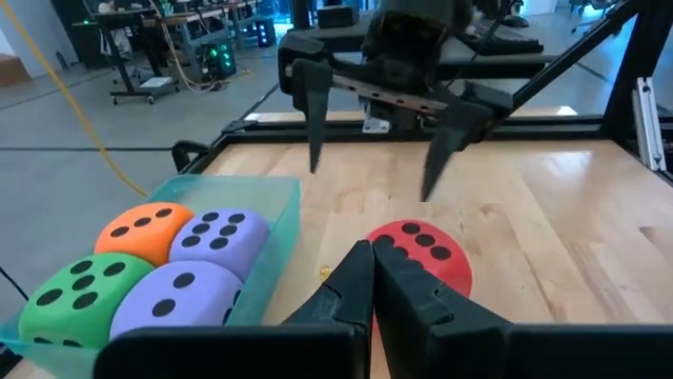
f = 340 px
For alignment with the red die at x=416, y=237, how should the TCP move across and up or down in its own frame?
5.6 centimeters right; 8.1 centimeters down
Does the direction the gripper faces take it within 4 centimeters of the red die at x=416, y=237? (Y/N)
N
